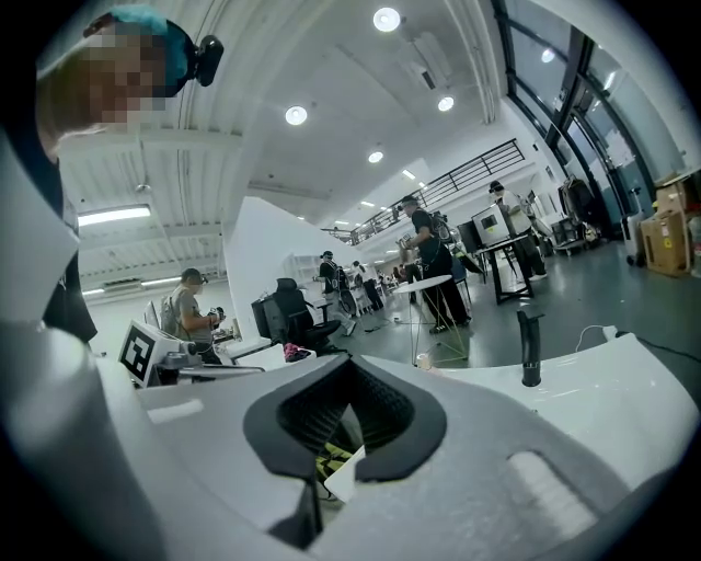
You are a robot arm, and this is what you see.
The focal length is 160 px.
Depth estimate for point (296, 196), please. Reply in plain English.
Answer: 6.48 m.
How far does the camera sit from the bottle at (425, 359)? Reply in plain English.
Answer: I'd estimate 0.37 m.
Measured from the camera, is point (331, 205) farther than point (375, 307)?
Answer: Yes.
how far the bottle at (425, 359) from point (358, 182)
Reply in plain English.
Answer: Close to 7.58 m.
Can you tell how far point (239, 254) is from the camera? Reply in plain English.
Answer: It's about 2.38 m away.
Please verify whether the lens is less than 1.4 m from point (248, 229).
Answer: No.
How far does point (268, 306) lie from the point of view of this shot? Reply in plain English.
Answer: Somewhere near 2.20 m.
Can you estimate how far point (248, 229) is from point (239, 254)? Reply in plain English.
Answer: Looks like 0.79 m.
